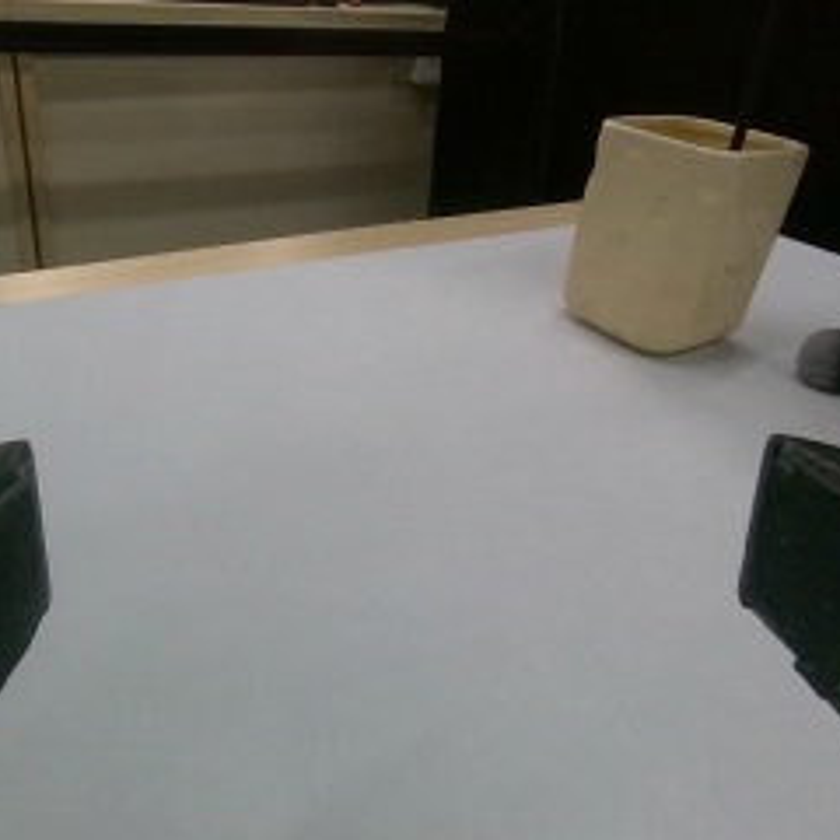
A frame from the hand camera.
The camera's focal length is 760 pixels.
> is the cup at (687, 201) thinner than 6.1 cm across
Return a boolean.
False
